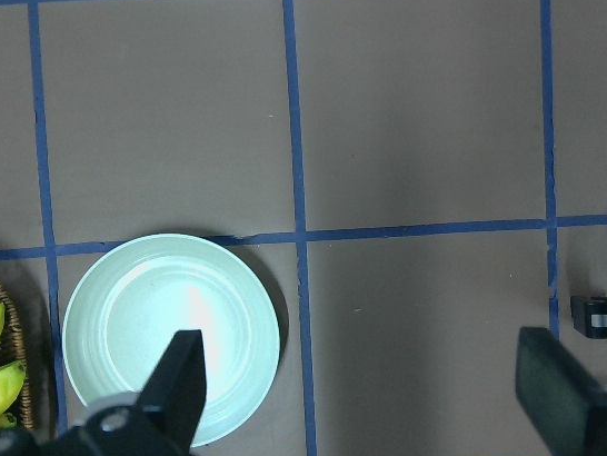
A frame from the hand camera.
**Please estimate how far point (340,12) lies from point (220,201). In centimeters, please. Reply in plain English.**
Measured point to point, point (340,12) and point (220,201) are 21.1 centimeters apart.

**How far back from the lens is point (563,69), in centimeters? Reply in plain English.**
In this image, the depth of point (563,69) is roughly 47.8 centimeters.

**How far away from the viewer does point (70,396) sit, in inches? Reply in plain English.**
Point (70,396) sits 20.2 inches from the camera.

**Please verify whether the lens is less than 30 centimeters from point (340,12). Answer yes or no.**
no

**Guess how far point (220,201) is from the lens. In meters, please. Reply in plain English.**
The distance between the lens and point (220,201) is 0.497 meters.

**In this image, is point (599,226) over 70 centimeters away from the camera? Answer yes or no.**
no

